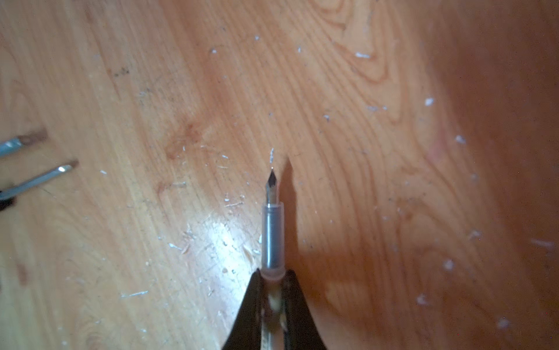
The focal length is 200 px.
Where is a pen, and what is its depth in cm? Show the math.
Location: (273, 230)
Opposite edges: (262, 224), (284, 224)
Apparent size = 284 − 262 = 22 px
Actual size ≈ 1.0 cm
Distance = focal length × actual size ÷ apparent size = 200 × 1.0 ÷ 22 = 9.1 cm
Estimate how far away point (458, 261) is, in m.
0.081
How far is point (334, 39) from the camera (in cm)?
9.1
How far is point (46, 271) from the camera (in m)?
0.143
